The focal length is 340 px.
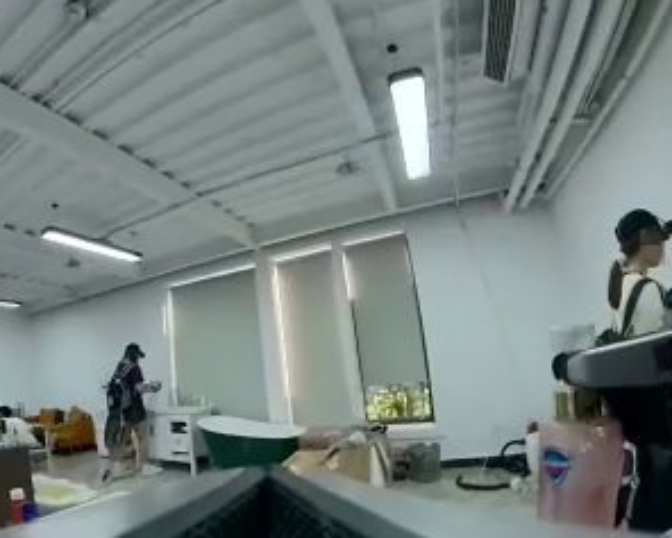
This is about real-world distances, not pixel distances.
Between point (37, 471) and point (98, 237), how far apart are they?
3.186 m

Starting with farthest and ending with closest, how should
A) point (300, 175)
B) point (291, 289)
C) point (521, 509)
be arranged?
point (291, 289), point (300, 175), point (521, 509)

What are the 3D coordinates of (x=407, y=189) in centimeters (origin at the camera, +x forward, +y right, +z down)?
(371.5, 77.2, -84.8)

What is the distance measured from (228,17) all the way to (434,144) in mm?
1986

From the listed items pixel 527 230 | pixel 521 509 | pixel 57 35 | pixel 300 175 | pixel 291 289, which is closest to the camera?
pixel 57 35

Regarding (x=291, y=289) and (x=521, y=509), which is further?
(x=291, y=289)

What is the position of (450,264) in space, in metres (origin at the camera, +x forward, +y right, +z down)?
(3.774, 1.249, -0.059)

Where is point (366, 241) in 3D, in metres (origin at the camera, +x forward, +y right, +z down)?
(4.151, 0.368, -0.325)

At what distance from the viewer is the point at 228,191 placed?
10.371ft

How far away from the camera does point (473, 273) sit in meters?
3.685

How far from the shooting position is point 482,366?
3477 mm

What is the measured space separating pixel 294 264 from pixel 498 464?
124.84 inches

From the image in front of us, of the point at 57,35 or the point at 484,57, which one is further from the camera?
the point at 484,57

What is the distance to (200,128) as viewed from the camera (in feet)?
7.261

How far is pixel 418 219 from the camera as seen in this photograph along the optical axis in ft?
12.994

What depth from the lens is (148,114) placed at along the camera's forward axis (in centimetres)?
194.6

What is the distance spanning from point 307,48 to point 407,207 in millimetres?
2192

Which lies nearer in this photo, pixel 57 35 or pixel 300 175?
pixel 57 35

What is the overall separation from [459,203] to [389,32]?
94.72 inches

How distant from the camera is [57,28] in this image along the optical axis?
3.786ft

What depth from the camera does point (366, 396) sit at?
3.823 meters

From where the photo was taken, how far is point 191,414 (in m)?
3.623

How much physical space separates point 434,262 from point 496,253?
0.657 m
